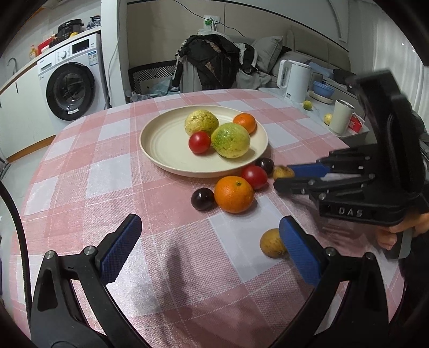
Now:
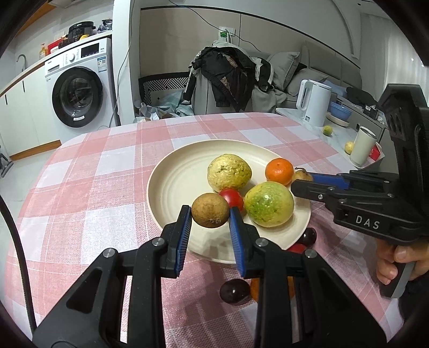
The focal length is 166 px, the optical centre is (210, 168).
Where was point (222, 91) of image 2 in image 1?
[207, 75]
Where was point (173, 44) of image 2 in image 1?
[160, 35]
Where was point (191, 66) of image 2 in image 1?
[177, 54]
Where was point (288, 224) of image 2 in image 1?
[249, 157]
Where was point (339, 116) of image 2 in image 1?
[323, 94]
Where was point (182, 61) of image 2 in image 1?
[169, 50]
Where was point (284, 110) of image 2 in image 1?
[266, 89]
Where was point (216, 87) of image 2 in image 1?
[201, 72]
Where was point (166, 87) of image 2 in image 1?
[155, 76]
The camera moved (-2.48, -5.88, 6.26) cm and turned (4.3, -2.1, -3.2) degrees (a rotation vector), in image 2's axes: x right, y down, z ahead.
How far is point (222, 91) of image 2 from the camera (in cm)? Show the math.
Match in image 1: (207, 75)
Lens distortion: too large to triangulate
Depth ≈ 90.8 cm
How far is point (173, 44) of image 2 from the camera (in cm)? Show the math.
Match in image 1: (160, 35)
Lens distortion: too large to triangulate
Depth ≈ 133.7 cm
